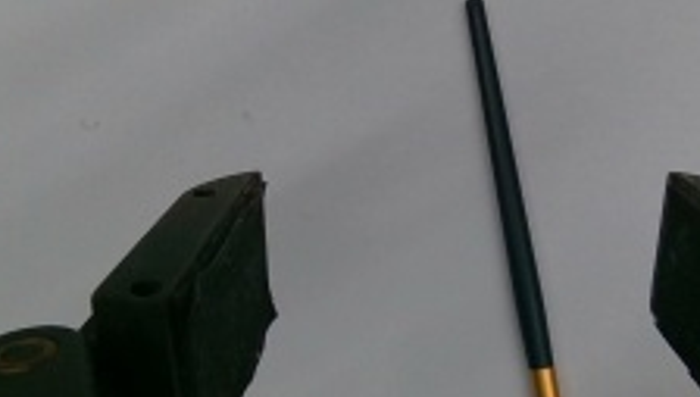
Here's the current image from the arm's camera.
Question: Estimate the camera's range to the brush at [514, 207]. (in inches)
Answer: Looks like 7.6 in.

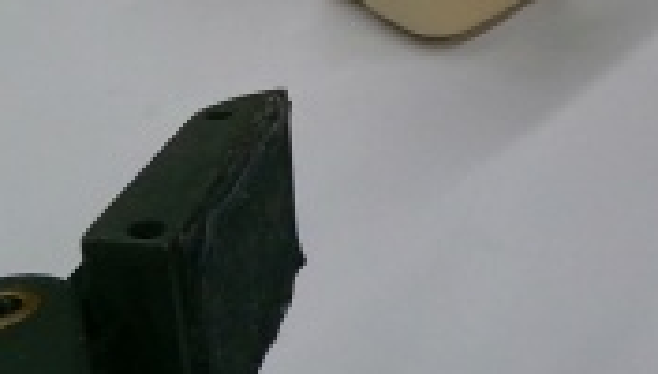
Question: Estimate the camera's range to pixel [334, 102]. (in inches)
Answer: Looks like 11.6 in.

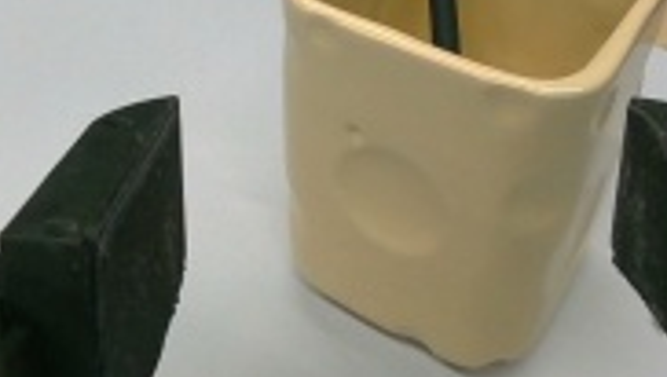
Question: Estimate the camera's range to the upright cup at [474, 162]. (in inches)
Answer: Looks like 7.0 in.

